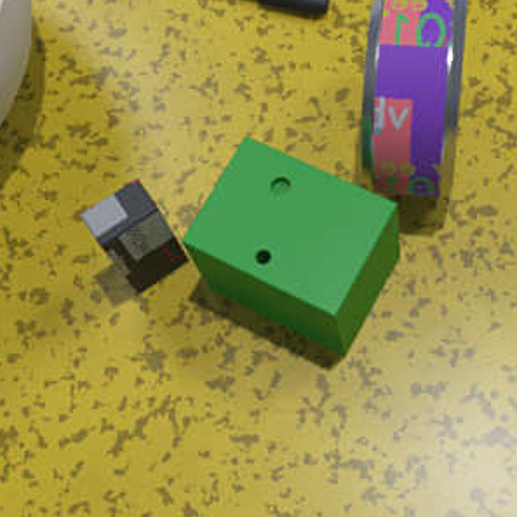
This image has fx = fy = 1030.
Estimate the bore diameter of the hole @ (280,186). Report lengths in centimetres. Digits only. 0.8
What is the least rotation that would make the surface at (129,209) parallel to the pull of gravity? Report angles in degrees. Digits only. 90
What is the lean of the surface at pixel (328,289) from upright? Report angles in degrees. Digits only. 90
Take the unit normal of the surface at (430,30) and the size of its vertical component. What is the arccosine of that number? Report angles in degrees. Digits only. 1
